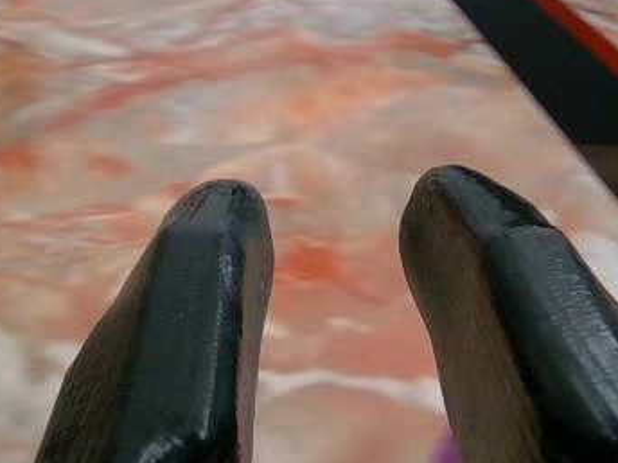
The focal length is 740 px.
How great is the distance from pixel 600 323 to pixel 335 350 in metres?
0.23

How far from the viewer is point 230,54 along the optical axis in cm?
49.9

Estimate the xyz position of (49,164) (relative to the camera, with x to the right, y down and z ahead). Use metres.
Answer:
(-0.137, -0.035, 0.379)

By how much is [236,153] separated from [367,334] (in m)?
0.14

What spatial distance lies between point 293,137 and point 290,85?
66 millimetres

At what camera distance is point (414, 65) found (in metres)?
0.50

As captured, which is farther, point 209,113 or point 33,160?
point 209,113

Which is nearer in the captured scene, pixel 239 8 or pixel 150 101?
pixel 150 101

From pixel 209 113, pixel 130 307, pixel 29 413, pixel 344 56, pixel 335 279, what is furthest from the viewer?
pixel 344 56

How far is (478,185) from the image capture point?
0.09 m

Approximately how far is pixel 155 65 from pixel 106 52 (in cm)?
4.0

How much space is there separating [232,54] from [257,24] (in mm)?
61

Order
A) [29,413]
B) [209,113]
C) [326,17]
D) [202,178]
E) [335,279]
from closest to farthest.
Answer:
[29,413]
[335,279]
[202,178]
[209,113]
[326,17]

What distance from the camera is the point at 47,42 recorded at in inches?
19.69

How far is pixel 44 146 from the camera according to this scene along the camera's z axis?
0.39 meters

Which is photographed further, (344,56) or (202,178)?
(344,56)

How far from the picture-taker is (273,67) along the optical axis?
1.597 ft

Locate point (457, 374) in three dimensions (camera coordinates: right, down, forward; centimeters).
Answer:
(1.7, 1.6, 8.5)

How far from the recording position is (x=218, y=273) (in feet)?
0.23

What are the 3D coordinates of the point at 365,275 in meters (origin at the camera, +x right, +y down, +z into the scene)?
(0.024, 0.019, 0.325)

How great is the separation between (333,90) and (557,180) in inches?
5.91

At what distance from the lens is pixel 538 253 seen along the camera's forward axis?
0.244ft

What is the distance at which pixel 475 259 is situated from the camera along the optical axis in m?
0.08
